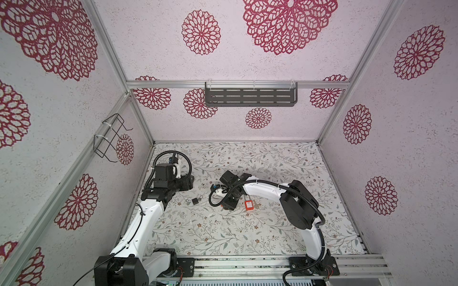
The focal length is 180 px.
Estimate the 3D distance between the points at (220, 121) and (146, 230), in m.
0.827
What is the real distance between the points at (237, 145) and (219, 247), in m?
0.653
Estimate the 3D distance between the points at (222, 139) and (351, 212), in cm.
88.6
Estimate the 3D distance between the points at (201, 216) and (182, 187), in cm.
24.2
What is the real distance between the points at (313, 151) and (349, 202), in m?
0.370
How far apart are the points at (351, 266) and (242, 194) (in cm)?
58.7
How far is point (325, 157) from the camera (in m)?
1.224
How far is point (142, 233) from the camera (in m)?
0.459
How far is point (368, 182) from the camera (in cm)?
86.8
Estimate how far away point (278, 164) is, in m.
1.120
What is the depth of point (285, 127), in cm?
120.6
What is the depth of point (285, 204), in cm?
52.6
